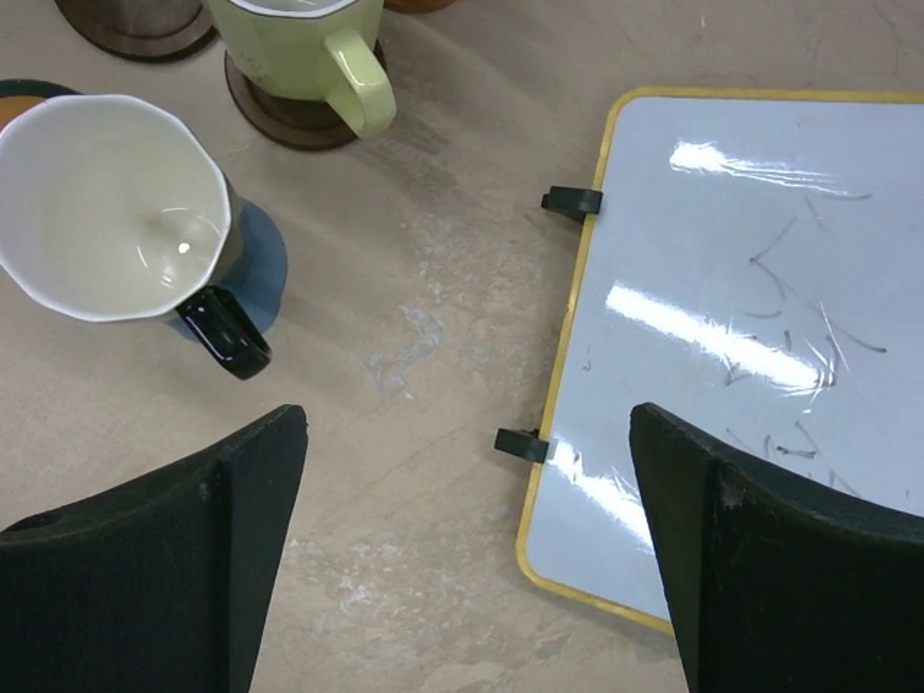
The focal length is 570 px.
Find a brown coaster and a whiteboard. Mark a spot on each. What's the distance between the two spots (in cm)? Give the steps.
Brown coaster: pixel (293, 123), depth ≈ 32.0 cm
Whiteboard: pixel (752, 295), depth ≈ 30.2 cm
Offset in the image plane ≈ 27.0 cm
Depth offset = 32.0 - 30.2 = 1.8 cm
Straight-line distance = √(offset in the image plane² + depth offset²) = √(27.0² + 1.8²) = 27.1 cm
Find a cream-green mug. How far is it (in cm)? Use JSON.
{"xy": [299, 49], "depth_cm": 23.5}
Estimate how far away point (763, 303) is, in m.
0.299
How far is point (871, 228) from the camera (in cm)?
28.4
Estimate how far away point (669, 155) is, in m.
0.324
